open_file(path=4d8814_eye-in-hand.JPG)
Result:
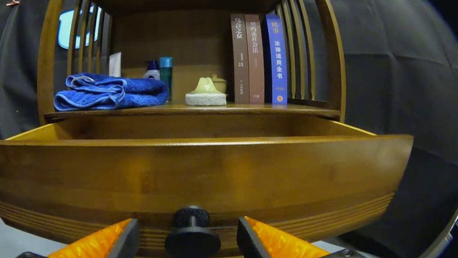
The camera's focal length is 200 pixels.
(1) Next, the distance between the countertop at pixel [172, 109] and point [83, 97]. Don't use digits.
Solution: Sixteen centimetres
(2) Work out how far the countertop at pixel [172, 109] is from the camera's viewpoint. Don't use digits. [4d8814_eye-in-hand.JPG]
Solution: Thirty centimetres
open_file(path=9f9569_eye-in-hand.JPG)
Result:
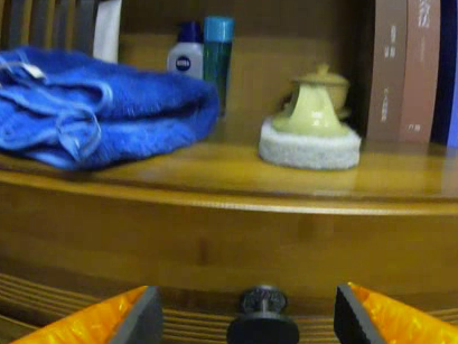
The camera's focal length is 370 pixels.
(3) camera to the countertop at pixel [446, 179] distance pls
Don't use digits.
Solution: Twenty-two centimetres
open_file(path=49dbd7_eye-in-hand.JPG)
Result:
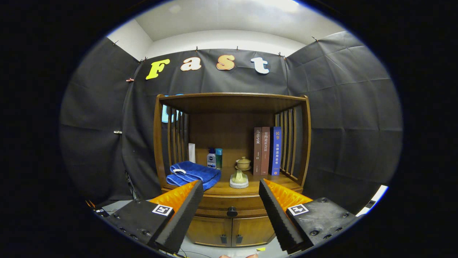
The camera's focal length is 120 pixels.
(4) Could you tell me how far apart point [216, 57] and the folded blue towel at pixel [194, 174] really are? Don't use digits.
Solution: One hundred forty-two centimetres
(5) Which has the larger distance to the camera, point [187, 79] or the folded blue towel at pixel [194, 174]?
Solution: Point [187, 79]
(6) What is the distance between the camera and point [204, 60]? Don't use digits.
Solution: One hundred seventeen centimetres
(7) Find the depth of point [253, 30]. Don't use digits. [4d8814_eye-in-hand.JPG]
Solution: Forty-six centimetres
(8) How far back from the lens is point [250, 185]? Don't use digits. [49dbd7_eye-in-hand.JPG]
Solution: Forty-two centimetres
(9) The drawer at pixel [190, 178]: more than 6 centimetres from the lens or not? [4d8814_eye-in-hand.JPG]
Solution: Yep
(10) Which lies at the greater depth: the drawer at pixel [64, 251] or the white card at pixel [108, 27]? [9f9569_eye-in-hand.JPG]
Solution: The white card
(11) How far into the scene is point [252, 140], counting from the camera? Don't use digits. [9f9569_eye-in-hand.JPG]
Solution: Thirty-two centimetres
